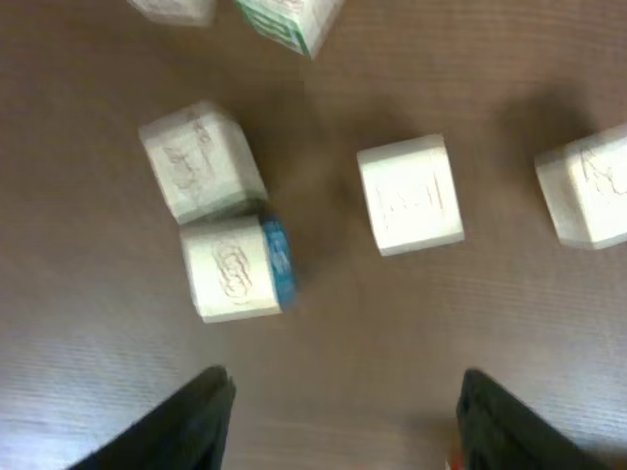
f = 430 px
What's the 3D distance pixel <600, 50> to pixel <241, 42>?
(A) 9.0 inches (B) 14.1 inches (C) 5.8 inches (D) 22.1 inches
C
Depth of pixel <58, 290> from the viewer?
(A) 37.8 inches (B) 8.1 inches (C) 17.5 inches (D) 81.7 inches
B
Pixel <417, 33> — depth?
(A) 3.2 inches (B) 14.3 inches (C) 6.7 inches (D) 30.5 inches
C
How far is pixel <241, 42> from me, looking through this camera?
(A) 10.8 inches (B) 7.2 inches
B
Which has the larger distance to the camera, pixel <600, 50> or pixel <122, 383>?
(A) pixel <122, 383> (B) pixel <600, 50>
A
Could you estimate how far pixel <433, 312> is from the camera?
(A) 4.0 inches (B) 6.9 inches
B
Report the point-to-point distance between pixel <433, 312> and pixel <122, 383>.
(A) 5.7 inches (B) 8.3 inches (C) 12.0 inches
A
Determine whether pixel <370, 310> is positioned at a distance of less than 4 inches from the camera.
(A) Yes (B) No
B
